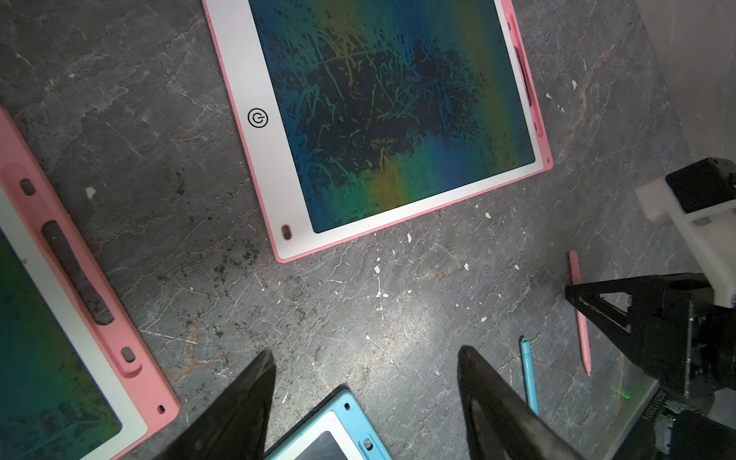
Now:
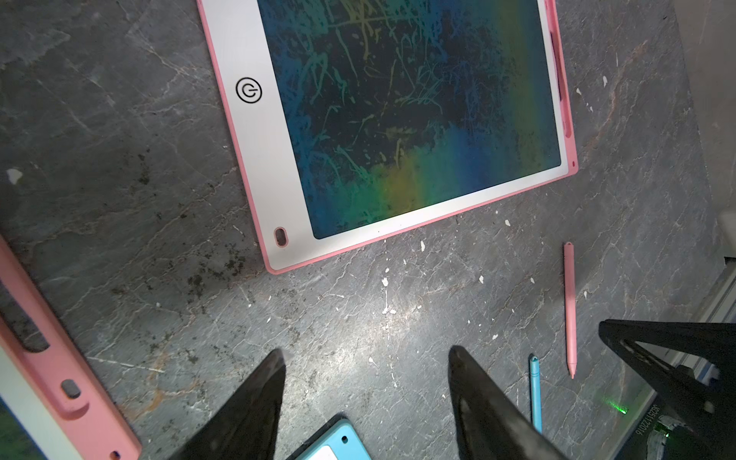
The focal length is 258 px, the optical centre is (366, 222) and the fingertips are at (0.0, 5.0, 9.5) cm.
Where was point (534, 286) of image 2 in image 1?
[519, 273]
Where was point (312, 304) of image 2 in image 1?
[314, 288]
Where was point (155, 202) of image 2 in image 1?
[188, 208]
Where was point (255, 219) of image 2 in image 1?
[266, 218]
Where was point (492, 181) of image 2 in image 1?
[469, 179]
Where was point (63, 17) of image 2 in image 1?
[124, 77]
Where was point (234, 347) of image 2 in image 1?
[251, 324]
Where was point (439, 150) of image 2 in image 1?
[419, 155]
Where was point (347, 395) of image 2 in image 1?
[348, 368]
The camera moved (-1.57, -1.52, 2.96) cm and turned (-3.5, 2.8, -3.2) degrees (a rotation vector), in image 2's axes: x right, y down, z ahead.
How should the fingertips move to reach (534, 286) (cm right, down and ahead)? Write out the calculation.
Same point in image 1: (519, 273)
Lens distortion: small
Without the rotation = (519, 273) rotated by (3.5, -2.8, 3.2) degrees = (498, 263)
Shift in x = 498 − 534 = -36 px
Pixels from centre = 498 − 366 = 132 px
Depth = (focal length × move right − pixels from centre × move ahead) ÷ shift = (258 × (-1.57) − 132 × 2.96) ÷ (-36) = (-405.06 − 390.72) ÷ (-36) = -795.78 ÷ (-36) = 22.1 cm
Right of the camera ≈ 14.4 cm
Down from the camera ≈ 5.2 cm
From the fingertips = (right, down, depth) − fingertips = (14.4, 5.2, 22.1) − (0.0, 5.0, 9.5) = (14.4, 0.2, 12.6) cm
Would closing now pinch that exact spot? no
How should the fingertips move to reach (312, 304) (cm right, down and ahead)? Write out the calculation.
Same point in image 1: (314, 288)
Lens distortion: small
Without the rotation = (314, 288) rotated by (3.5, -2.8, 3.2) degrees = (298, 269)
Shift in y = 269 − 304 = -35 px
Pixels from centre = 269 − 222 = 47 px
Depth = (focal length × move down − pixels from centre × move ahead) ÷ shift = (258 × (-1.52) − 47 × 2.96) ÷ (-35) = (-392.16 − 139.12) ÷ (-35) = -531.28 ÷ (-35) = 15.2 cm
Right of the camera ≈ -3.2 cm
Down from the camera ≈ 4.5 cm
From the fingertips = (right, down, depth) − fingertips = (-3.2, 4.5, 15.2) − (0.0, 5.0, 9.5) = (-3.2, -0.5, 5.7) cm
Would closing now pinch that exact spot? no
